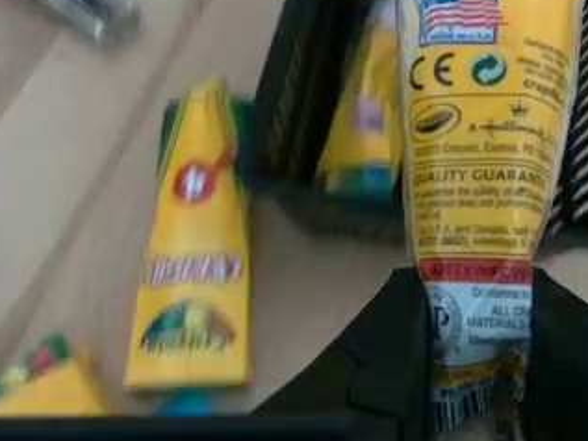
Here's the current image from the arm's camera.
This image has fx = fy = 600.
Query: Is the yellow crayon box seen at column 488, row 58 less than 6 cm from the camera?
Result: nope
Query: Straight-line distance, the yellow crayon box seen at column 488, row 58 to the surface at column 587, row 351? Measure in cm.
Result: approximately 4.7 cm
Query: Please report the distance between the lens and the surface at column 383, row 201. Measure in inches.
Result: approximately 6.8 in
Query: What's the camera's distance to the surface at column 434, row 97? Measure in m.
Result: approximately 0.090 m
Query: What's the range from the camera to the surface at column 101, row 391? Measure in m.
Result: approximately 0.191 m
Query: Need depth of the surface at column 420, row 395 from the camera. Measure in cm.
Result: approximately 7.3 cm
